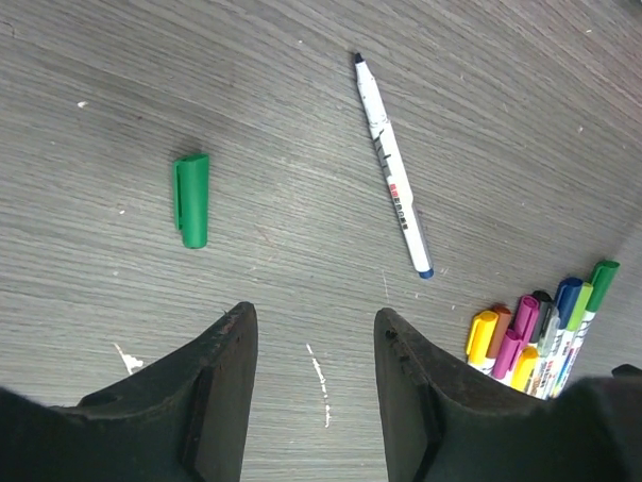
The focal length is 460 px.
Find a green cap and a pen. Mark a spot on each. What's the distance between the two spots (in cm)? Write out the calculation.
Green cap: at (190, 167), depth ≈ 18.6 cm
Pen: at (378, 121), depth ≈ 21.2 cm
Offset across the image ≈ 8.4 cm
Depth offset = 21.2 − 18.6 = 2.6 cm
Straight-line distance = √(offset across the image² + depth offset²) = √(8.4² + 2.6²) = 8.8 cm
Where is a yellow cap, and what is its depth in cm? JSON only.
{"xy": [485, 319], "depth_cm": 30.9}
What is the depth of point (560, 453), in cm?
3.8
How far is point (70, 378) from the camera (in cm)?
22.5
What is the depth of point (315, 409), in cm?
30.2
